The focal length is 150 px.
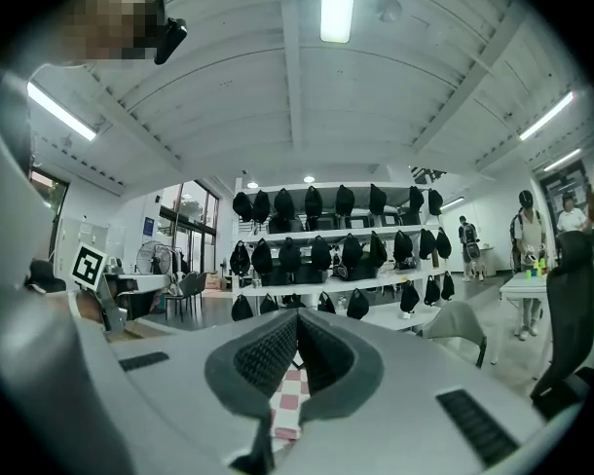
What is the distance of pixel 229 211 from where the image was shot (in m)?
6.245

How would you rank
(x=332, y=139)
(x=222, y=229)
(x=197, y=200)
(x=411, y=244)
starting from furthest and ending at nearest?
1. (x=222, y=229)
2. (x=197, y=200)
3. (x=332, y=139)
4. (x=411, y=244)

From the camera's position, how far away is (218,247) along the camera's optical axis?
6.066 metres

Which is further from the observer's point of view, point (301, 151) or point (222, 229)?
point (222, 229)

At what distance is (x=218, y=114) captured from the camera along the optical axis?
4.197 feet

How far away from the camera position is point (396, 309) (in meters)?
1.344

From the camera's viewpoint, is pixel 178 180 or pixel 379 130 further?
pixel 178 180

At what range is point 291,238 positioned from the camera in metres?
1.100

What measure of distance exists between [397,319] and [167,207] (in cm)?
589.3

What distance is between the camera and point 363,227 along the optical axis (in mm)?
1278

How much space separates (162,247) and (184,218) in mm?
1668

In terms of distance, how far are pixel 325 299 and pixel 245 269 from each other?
24.92 inches

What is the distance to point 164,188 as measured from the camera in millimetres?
2066

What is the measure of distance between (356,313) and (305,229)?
84.6cm

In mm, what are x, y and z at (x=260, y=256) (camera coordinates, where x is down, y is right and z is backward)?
(138, -266, -1046)

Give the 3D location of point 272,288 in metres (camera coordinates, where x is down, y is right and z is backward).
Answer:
(0.390, -0.189, -1.074)

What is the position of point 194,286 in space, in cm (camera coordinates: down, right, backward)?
(89.7, -187.3, -228.2)

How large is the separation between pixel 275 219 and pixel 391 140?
2133 millimetres

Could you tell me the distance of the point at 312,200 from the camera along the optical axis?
1105 mm

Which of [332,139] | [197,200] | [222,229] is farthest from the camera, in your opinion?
[222,229]

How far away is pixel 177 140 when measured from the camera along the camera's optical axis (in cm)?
148.1

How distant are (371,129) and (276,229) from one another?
1.868m

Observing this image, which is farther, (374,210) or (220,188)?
(220,188)
